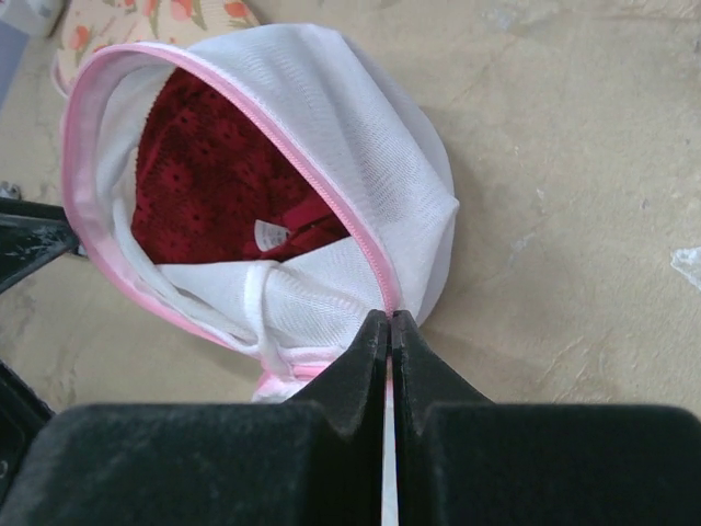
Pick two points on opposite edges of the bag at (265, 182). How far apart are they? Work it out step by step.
Real span ≈ 16.6 cm
Edges: (104, 273), (412, 101)
Span in pixels = √((412 − 104)² + (273 − 101)²) = 353 px
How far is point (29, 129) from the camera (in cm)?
52.0
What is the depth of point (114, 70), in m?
0.193
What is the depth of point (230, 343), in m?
0.207
